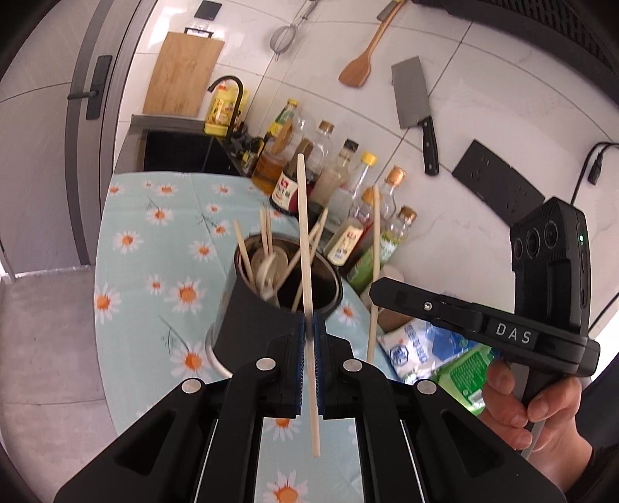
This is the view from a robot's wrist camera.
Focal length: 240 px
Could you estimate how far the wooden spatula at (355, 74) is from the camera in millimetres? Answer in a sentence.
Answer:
Relative to the camera, the wooden spatula at (355, 74) sits at a depth of 484 mm.
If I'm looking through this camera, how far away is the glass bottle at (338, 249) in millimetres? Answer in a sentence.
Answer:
The glass bottle at (338, 249) has a depth from the camera of 466 mm.
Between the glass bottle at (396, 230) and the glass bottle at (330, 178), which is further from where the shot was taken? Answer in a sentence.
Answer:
Checking the glass bottle at (330, 178) against the glass bottle at (396, 230), the farther from the camera turns out to be the glass bottle at (330, 178).
